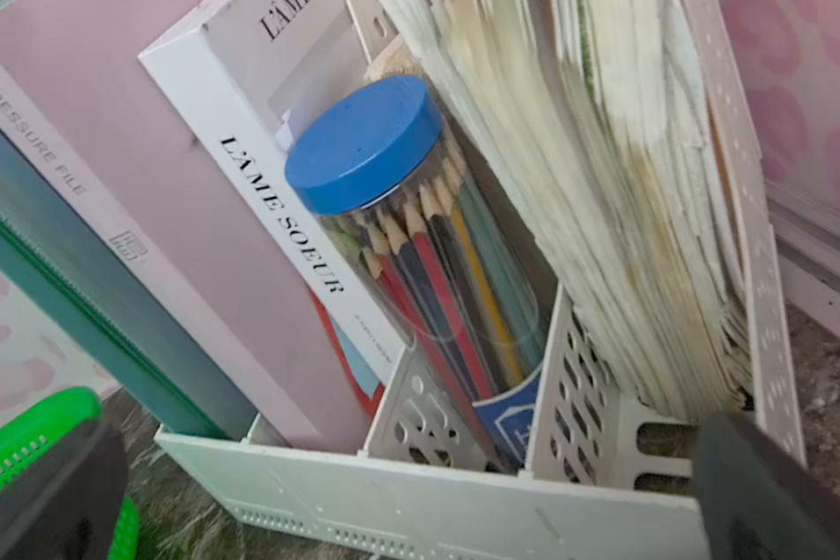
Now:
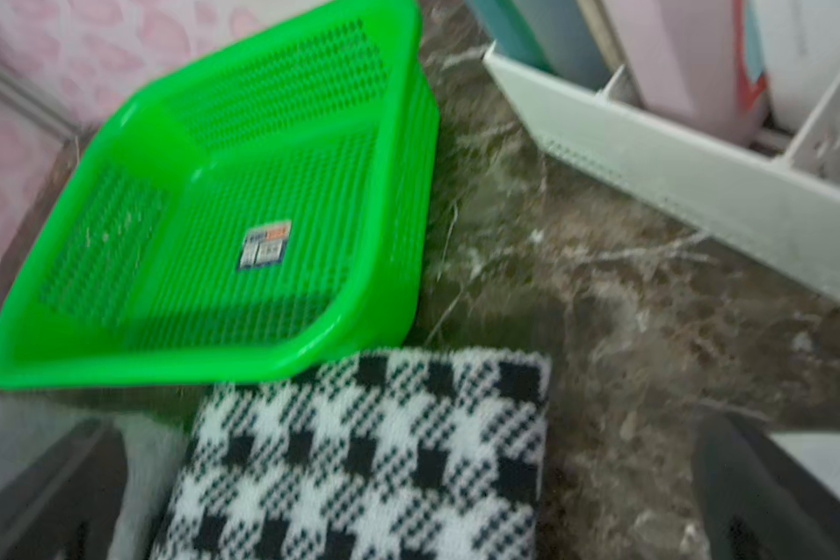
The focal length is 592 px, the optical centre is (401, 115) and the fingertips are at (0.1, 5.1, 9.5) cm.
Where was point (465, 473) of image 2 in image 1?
out of view
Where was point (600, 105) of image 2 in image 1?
[245, 450]
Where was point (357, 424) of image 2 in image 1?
out of view
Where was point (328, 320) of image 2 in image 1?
out of view
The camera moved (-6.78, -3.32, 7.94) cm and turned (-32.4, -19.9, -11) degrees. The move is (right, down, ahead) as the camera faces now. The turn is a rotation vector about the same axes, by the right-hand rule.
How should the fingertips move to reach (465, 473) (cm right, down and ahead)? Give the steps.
Match in image 1: out of view, so can't triangulate
Estimated depth ≈ 26.1 cm
Right of the camera ≈ 2.8 cm
Down from the camera ≈ 14.7 cm
From the fingertips = (right, down, depth) - fingertips = (2.8, 14.7, 26.1) - (0.1, 5.1, 9.5) = (2.7, 9.6, 16.6) cm
If I closed now, would that point be between the fingertips? no
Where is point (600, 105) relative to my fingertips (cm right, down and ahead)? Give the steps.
Match in image 1: (245, 450)
Lens distortion: small
Corrected for the turn = (245, 450) rotated by (32.4, 19.9, 11) degrees = (442, 68)
Parallax in x = 442 - 600 = -158 px
Pixels from centre = 442 - 401 = 41 px
Depth = (focal length * move right - pixels from centre * move ahead) / parallax = (592 * (-6.78) - 41 * 7.94) / (-158) = (-4013.76 - 325.54) / (-158) = -4339.3 / (-158) = 27.5 cm
Right of the camera = (x - centre x) * depth / focal length = (600 - 401) * 27.5 / 592 = 9.2 cm
Down from the camera = (y - centre y) * depth / focal length = (105 - 115) * 27.5 / 592 = -0.5 cm
From the fingertips = (right, down, depth) - fingertips = (9.2, -0.5, 27.5) - (0.1, 5.1, 9.5) = (9.1, -5.6, 18.0) cm
If I closed now, would that point be between the fingertips? no
